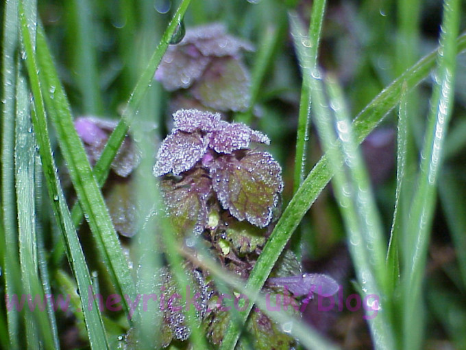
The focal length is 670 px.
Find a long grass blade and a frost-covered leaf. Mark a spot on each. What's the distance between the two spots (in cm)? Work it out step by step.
Long grass blade: pixel (399, 185), depth ≈ 10.6 cm
Frost-covered leaf: pixel (179, 305), depth ≈ 10.8 cm
Difference across the image ≈ 4.0 cm
Depth difference = 10.8 - 10.6 = 0.2 cm
Distance = √(difference across the image² + depth difference²) = √(4.0² + 0.2²) = 4.0 cm
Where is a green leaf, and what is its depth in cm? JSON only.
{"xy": [247, 185], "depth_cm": 10.9}
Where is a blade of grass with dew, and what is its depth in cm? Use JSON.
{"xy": [84, 177], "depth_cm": 11.0}
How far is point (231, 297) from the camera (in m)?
0.111
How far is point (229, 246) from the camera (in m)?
0.113
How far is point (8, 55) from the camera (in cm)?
11.9
